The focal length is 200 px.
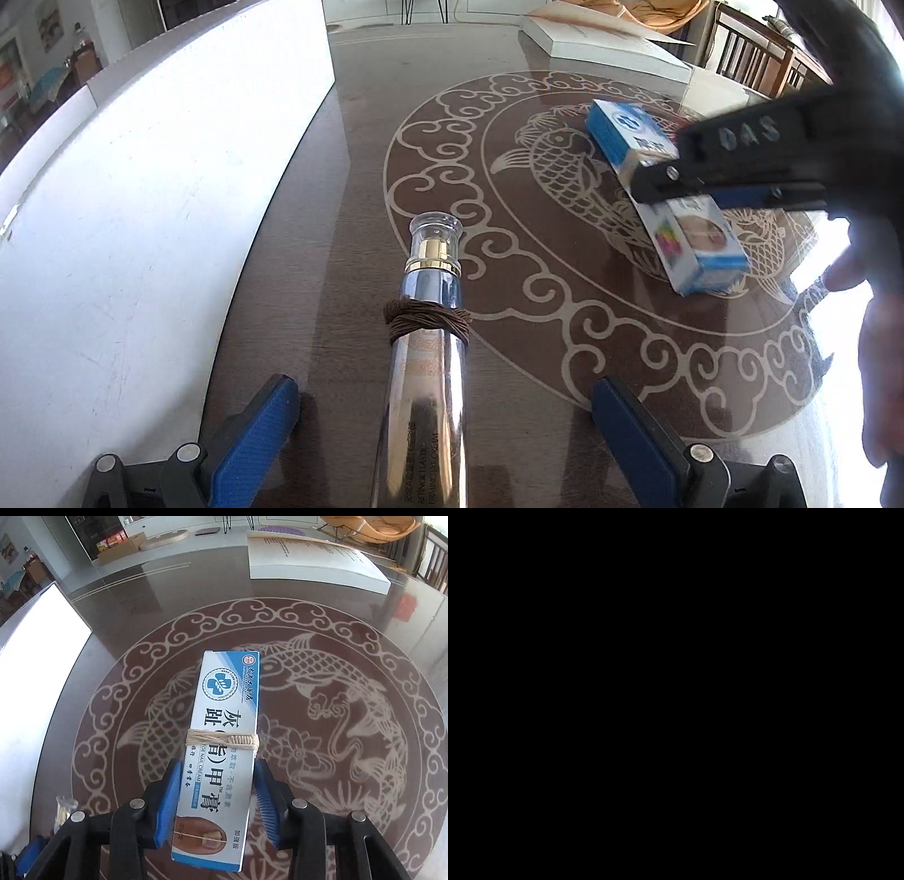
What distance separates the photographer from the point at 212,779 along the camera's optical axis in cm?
10.6

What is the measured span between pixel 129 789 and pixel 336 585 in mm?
334

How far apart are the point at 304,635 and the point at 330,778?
0.131m

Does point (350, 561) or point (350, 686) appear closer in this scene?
point (350, 686)

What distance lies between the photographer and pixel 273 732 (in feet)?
0.470

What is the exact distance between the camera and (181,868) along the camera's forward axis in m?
0.105

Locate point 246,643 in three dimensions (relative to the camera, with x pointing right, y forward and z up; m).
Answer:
(0.021, 0.186, 0.051)

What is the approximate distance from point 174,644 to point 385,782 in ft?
0.747

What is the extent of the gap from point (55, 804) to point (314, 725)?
0.258m

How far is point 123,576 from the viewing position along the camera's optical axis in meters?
0.334

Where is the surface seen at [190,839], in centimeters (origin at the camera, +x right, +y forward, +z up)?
(-1.8, 9.1, -7.7)

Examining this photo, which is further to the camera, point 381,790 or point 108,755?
point 108,755

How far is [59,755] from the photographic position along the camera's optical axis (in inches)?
6.35

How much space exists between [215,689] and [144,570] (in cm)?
34.6

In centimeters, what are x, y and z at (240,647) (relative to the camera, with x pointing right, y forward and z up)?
(1.6, 18.5, 4.7)

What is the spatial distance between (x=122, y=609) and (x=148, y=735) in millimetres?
213

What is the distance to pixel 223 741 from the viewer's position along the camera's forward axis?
0.116m

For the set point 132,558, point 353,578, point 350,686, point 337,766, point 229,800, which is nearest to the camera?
point 229,800

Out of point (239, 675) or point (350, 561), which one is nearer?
point (239, 675)

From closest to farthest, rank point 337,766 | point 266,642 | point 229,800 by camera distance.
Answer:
point 229,800 → point 337,766 → point 266,642

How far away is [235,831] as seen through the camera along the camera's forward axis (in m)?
0.091

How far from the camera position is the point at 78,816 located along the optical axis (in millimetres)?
57

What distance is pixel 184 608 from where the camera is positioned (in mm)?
228
